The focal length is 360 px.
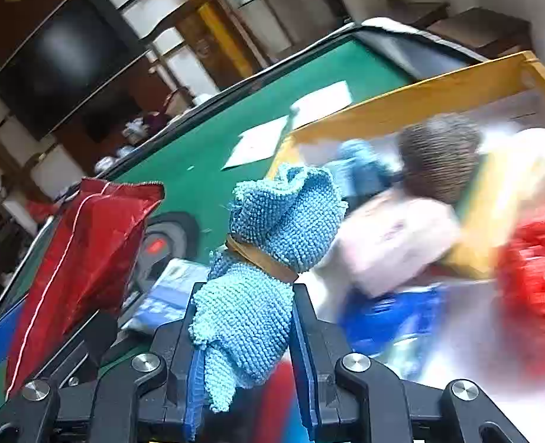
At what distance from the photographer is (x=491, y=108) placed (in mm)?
243

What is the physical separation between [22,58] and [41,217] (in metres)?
1.470

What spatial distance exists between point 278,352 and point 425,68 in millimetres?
371

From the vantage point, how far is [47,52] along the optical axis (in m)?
2.186

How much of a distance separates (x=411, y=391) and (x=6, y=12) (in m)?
3.357

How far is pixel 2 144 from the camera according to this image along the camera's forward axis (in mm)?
2710

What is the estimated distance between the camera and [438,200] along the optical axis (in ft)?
0.584

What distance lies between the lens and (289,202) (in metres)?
0.113

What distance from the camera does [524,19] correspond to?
35.17 inches

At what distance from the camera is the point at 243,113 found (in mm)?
582

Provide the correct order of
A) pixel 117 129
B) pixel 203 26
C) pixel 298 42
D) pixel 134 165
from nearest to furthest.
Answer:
pixel 134 165, pixel 203 26, pixel 298 42, pixel 117 129

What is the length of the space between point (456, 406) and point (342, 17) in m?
2.231

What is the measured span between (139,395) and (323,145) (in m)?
0.283

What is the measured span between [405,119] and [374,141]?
3.4cm

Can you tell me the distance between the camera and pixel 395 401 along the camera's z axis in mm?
68

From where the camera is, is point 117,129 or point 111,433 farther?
point 117,129

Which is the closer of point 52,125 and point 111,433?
point 111,433

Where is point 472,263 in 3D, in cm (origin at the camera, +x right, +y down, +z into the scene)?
(9.4, 2.0, 15.2)

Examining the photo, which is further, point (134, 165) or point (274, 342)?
point (134, 165)

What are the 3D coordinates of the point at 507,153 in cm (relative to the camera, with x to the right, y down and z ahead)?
(13.2, -3.6, 17.1)

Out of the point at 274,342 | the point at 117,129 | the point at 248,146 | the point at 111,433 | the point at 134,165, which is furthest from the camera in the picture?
the point at 117,129

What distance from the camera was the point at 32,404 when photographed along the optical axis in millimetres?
59

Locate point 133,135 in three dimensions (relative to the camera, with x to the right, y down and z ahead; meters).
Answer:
(-1.065, -0.665, 2.627)
